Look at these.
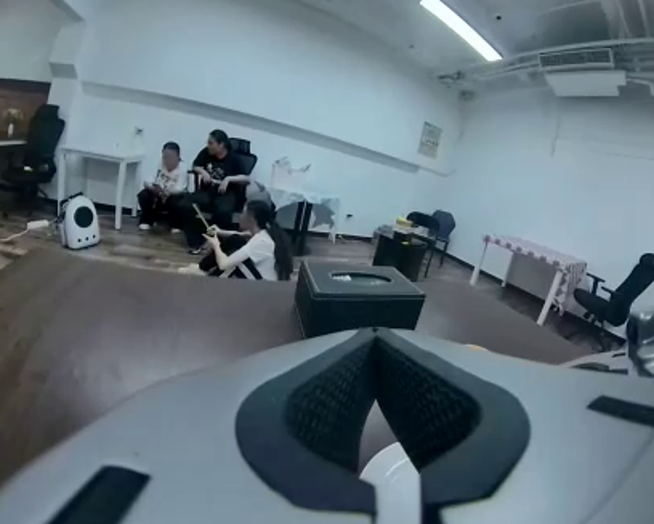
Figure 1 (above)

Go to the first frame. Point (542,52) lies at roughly 1.41 m from the camera.
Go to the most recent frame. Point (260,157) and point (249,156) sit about 0.38 m from each other.
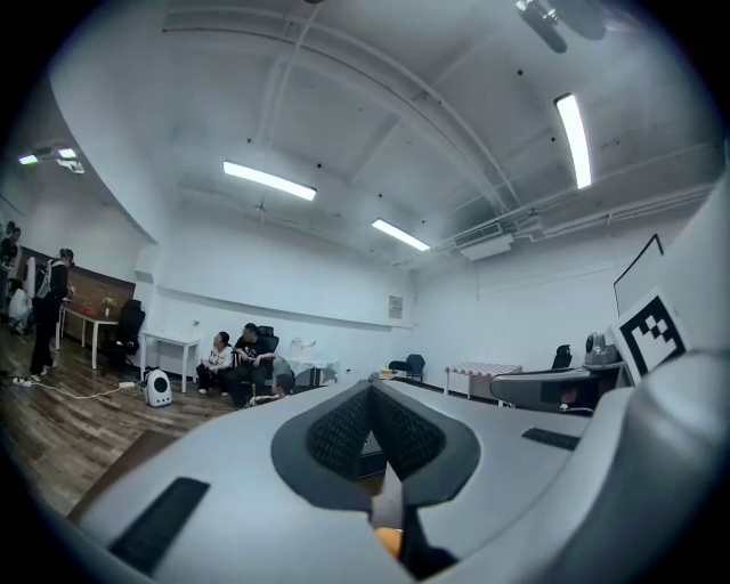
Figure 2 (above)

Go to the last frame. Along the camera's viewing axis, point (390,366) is 3.04 m out.
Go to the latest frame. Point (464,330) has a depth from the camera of 3.57 m.
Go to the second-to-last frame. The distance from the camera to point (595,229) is 1.98 m.
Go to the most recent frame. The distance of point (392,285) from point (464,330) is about 2.14 m.
